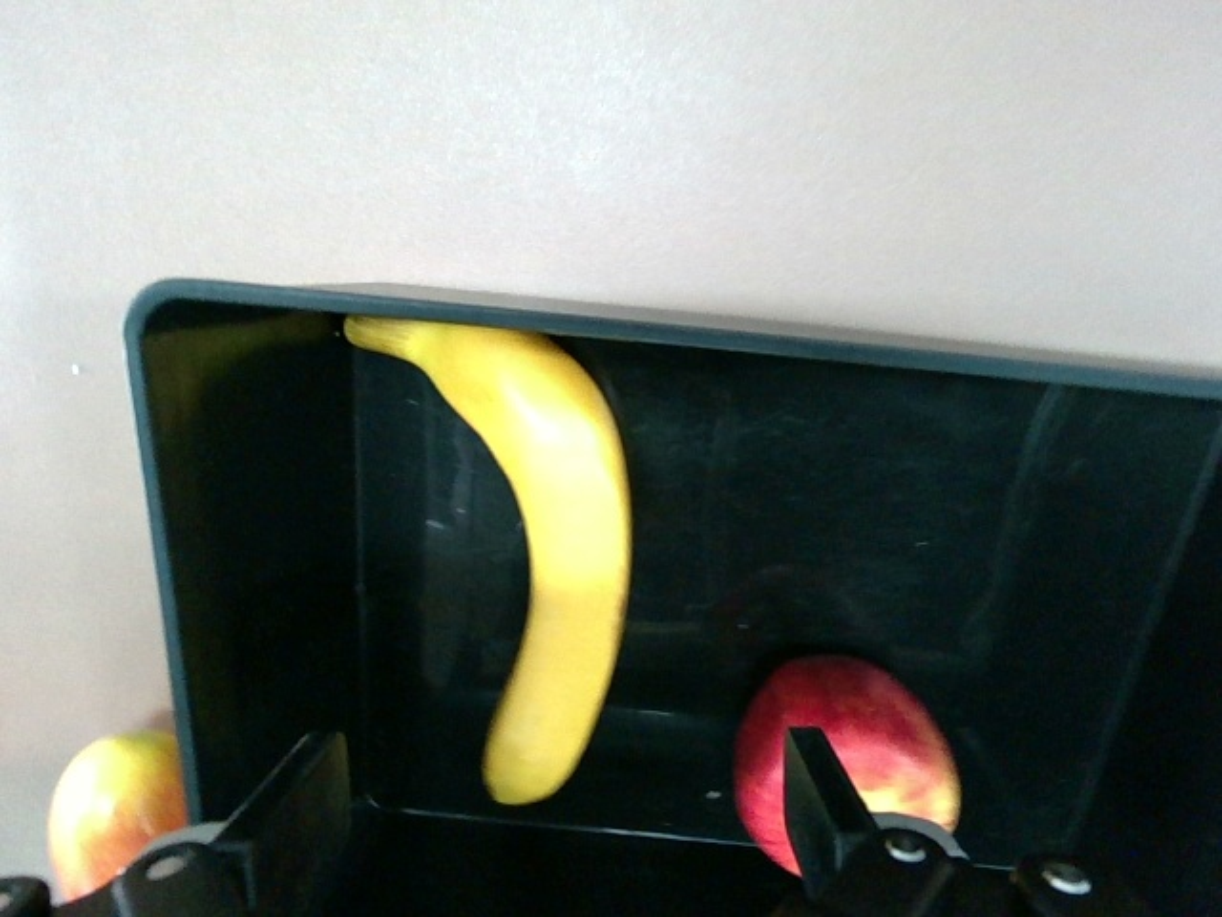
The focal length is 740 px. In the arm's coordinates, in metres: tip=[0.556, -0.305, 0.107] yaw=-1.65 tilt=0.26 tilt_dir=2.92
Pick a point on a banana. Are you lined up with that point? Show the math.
Banana: at (562, 547)
Spot straight below the gripper: (593, 580)
Error right in the image ≈ -0.009 m
Error up in the image ≈ 0.012 m
Image right, in the arm's axes = (cos(yaw), sin(yaw)) = (cos(-1.65), sin(-1.65)) = (-0.079, -0.997)
Image up, in the arm's axes = (-sin(yaw), cos(yaw)) = (0.997, -0.079)
Move = error right × image right + error up × image up = -0.009 × (-0.079, -0.997) + 0.012 × (0.997, -0.079) = (0.013, 0.008) m
New position = tip + move = (0.556, -0.305) + (0.013, 0.008) = (0.569, -0.297) m
Length of the move = √(0.013² + 0.008²) = 0.015 m
Lined up (within 0.02 m)? 0.015 < 0.02, so yes
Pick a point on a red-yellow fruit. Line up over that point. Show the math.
Red-yellow fruit: at (113, 810)
Spot straight below the gripper: (593, 580)
Error right in the image ≈ -0.180 m
Error up in the image ≈ -0.095 m
Image right, in the arm's axes = (cos(yaw), sin(yaw)) = (cos(-1.65), sin(-1.65)) = (-0.079, -0.997)
Image up, in the arm's axes = (-sin(yaw), cos(yaw)) = (0.997, -0.079)
Move = error right × image right + error up × image up = -0.180 × (-0.079, -0.997) + (-0.095) × (0.997, -0.079) = (-0.080, 0.187) m
New position = tip + move = (0.556, -0.305) + (-0.080, 0.187) = (0.476, -0.118) m
Length of the move = √((-0.080)² + 0.187²) = 0.203 m
Lined up before the move (within 0.02 m)? 0.203 ≥ 0.02, so no
